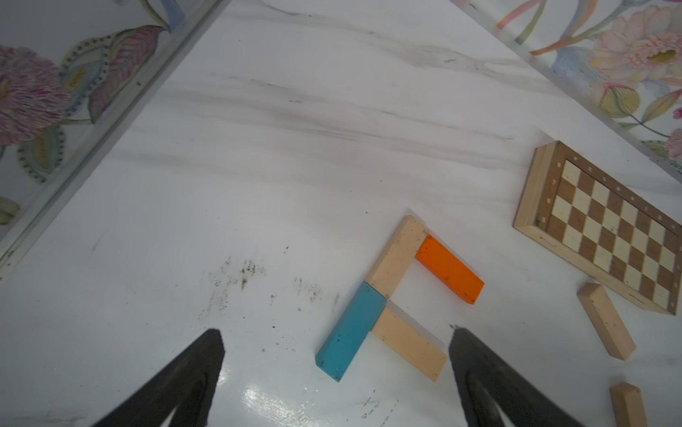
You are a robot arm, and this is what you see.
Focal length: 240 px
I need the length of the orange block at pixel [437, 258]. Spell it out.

three inches

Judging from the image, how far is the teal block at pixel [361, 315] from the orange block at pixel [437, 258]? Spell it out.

four inches

